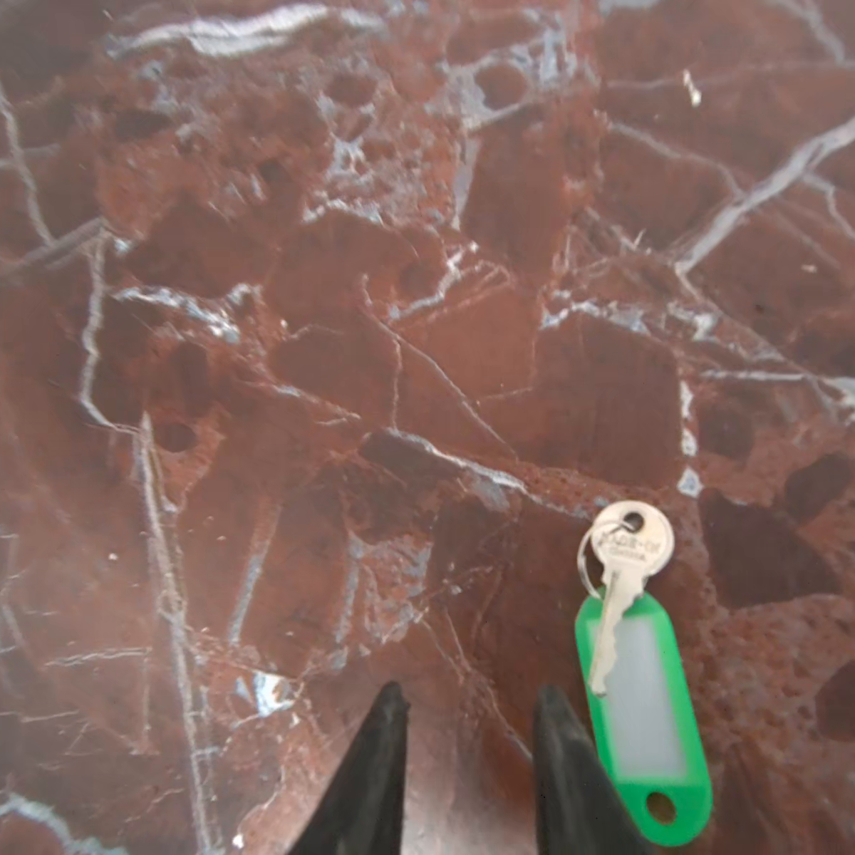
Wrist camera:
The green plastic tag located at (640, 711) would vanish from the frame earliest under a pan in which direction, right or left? Left
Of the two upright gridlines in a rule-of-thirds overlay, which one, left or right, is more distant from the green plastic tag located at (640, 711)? Left
